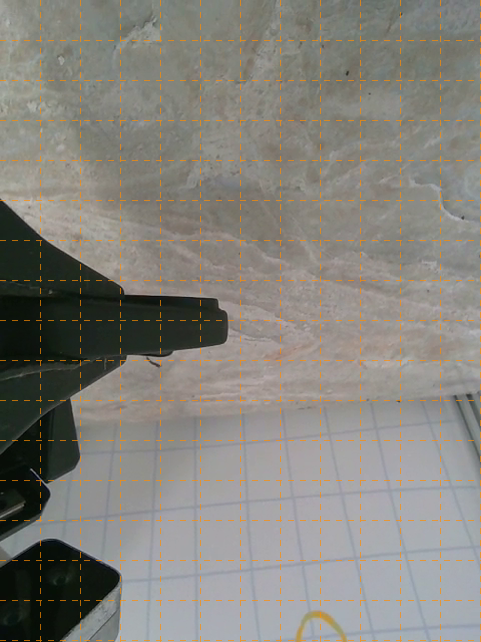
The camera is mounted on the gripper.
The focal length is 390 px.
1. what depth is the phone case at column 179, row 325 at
4 in
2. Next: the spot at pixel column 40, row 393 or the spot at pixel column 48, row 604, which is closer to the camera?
the spot at pixel column 40, row 393
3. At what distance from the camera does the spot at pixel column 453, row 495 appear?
22 in
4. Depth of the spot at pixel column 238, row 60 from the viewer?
7 in
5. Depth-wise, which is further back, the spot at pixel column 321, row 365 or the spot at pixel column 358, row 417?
the spot at pixel column 358, row 417
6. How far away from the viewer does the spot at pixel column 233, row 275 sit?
12 in
